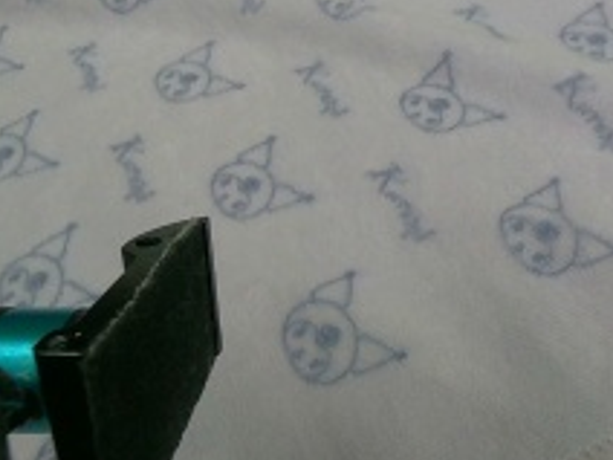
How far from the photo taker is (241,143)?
188 millimetres

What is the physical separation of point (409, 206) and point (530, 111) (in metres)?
0.050

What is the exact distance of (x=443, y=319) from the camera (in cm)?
14.9

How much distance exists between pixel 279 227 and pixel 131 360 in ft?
0.315

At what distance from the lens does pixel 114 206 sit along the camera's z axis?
0.180 meters

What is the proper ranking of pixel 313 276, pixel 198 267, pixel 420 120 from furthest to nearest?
pixel 420 120
pixel 313 276
pixel 198 267

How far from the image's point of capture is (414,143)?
0.181 m

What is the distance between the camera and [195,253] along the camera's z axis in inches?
3.87

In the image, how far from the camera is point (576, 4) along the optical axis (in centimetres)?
20.2

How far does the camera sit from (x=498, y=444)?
0.130 metres

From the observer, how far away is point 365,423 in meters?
0.138

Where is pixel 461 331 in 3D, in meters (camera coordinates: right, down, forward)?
(0.037, 0.024, 0.146)

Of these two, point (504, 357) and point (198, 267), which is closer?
point (198, 267)

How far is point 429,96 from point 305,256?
0.216ft

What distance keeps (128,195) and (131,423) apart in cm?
11.5

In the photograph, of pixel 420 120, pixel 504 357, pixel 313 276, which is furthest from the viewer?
pixel 420 120

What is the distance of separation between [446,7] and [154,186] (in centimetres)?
11.4

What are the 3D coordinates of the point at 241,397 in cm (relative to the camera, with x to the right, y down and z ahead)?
(-1.4, 3.9, 14.7)

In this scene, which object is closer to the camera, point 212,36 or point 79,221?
point 79,221

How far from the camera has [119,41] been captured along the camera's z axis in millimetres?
223

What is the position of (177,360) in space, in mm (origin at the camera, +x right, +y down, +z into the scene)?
(-18, 18, 90)

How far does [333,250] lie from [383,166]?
3.1 cm
